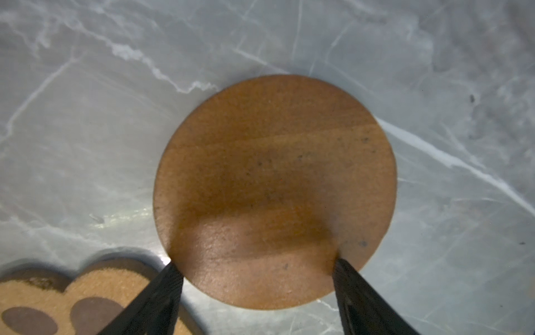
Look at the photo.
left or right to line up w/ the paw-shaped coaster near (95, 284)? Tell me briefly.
My answer: left.
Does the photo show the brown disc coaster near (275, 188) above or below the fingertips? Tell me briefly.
In the photo, the brown disc coaster near (275, 188) is above the fingertips.
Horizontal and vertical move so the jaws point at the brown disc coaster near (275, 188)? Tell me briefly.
Roughly 0.3 inches to the right and 1.6 inches up.
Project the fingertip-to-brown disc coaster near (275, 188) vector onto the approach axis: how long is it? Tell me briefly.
About 0.3 inches, forward only.
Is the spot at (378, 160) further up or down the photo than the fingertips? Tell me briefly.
In the photo, the spot at (378, 160) appears further up.
